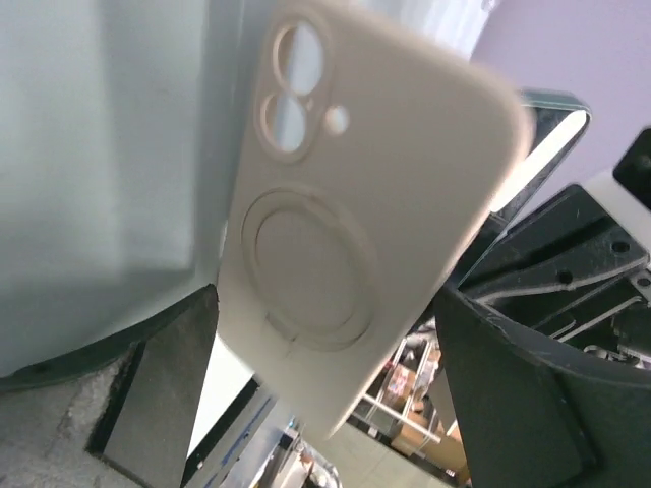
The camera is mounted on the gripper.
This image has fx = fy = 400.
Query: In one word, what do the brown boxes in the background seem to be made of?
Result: Cardboard
Query: Give me the range from the camera to the spot at [422, 296]. (Unit: centimeters)
Result: Approximately 11.3 centimeters.
Query: distance from the phone case at pixel [356, 203] to the spot at [573, 178] in centimeters?
Result: Approximately 74.9 centimeters.
Query: Order the spot at [335, 26] and the spot at [573, 178] by distance to the camera: which is closest?
Result: The spot at [335, 26].
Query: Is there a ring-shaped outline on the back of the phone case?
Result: Yes, there is.
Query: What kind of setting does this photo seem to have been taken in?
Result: It seems to be an indoor workspace or storage area.
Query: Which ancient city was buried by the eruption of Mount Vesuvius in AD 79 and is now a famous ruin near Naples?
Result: Pompeii
